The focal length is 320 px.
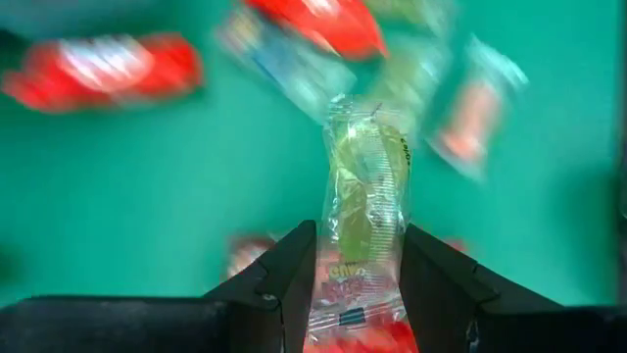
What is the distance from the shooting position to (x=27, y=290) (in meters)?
0.16

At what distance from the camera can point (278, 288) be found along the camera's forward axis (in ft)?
0.20

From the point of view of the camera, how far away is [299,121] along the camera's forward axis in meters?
0.18

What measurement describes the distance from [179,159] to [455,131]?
0.516 feet

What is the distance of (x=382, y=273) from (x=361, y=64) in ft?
0.44

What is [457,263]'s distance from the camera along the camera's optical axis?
0.240 ft

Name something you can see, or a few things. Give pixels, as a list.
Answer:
- clear-wrapped greenish candy [361,222]

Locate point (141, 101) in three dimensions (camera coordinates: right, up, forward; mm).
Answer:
(-98, 44, 177)

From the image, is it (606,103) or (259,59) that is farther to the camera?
(606,103)

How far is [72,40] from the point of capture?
0.571 ft

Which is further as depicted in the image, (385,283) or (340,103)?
(340,103)

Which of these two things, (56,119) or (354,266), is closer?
(354,266)

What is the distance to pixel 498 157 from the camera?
193 millimetres

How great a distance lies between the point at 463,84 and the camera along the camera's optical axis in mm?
195

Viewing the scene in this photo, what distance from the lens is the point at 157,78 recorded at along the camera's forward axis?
0.16 meters

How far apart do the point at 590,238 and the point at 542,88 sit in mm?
98

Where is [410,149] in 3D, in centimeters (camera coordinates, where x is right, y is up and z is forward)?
(5.5, 1.8, 18.6)
